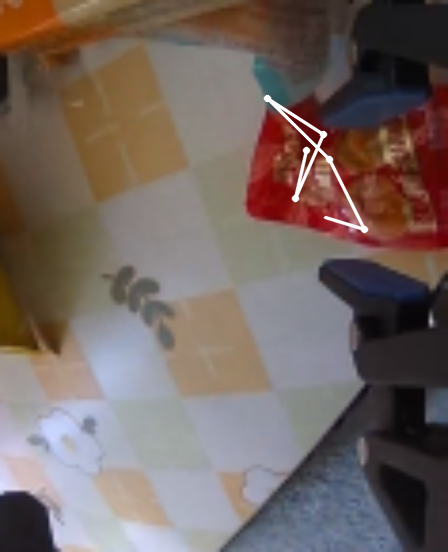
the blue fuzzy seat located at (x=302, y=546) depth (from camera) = 28.7 centimeters.
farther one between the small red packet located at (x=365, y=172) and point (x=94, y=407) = Point (x=94, y=407).
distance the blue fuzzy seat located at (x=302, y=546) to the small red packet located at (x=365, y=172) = 25.0 centimeters.
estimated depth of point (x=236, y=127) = 19.8 centimeters.
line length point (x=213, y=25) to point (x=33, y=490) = 41.1 centimeters.
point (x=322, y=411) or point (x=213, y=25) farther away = Point (x=322, y=411).
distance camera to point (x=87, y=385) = 30.7 centimeters.
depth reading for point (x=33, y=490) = 41.3 centimeters.
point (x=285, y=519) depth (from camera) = 29.0 centimeters.
